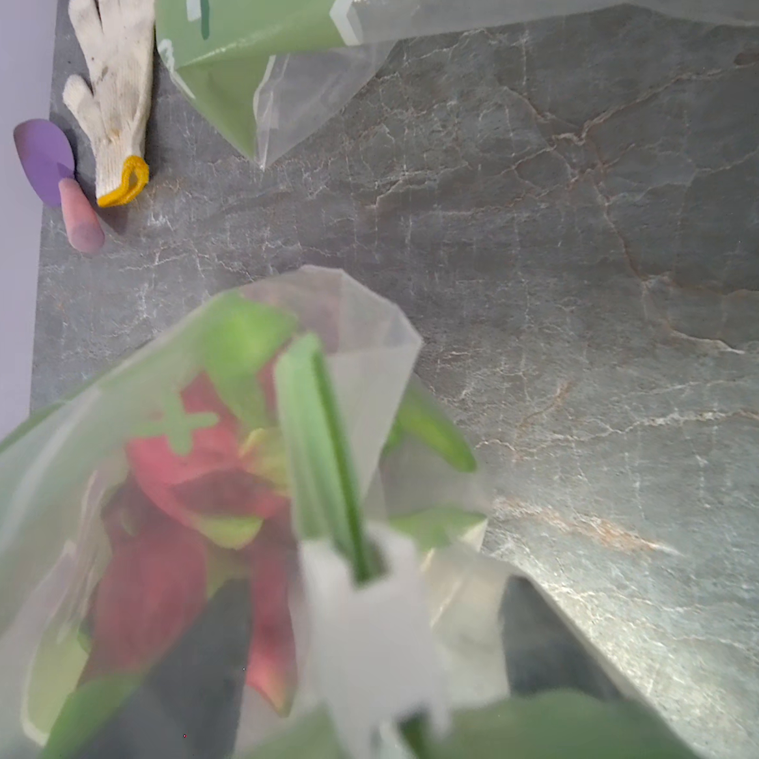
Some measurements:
### State the gripper-frame displacement from the fingertips to the bag @ column 271, row 49.
Left by 41 mm, then up by 112 mm, then forward by 139 mm

